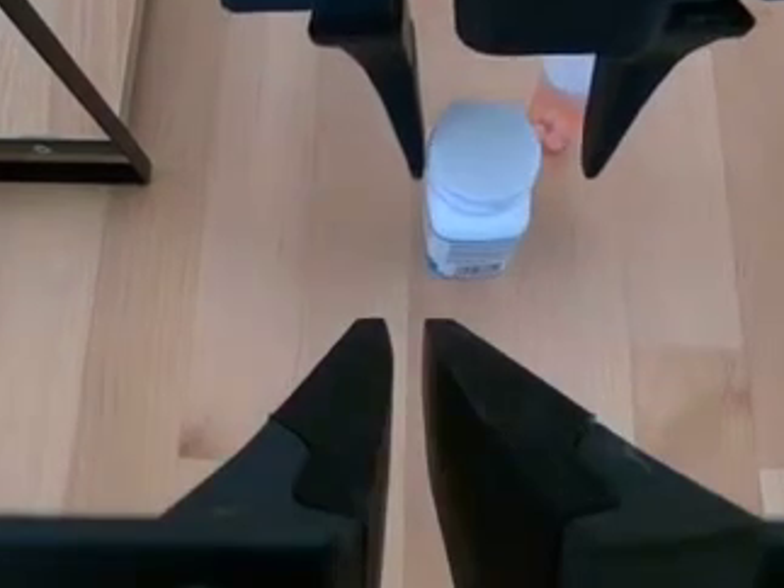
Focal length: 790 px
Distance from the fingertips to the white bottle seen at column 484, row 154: 177 millimetres.
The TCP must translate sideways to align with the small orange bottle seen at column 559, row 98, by 84 millimetres right.
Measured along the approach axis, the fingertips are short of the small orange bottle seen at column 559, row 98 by 228 millimetres.
